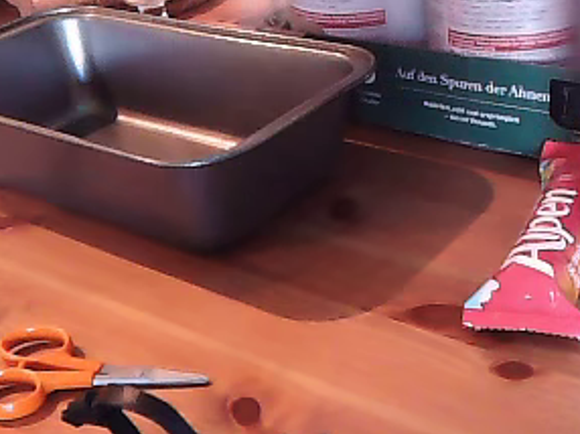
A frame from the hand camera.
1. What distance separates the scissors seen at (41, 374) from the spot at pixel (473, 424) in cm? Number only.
17.7
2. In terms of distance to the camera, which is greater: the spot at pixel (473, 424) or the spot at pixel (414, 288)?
spot at pixel (414, 288)
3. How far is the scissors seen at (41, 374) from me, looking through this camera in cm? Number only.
38.1
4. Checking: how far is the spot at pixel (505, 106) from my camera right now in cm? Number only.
50.3
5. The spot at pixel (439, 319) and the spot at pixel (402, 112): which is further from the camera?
spot at pixel (402, 112)
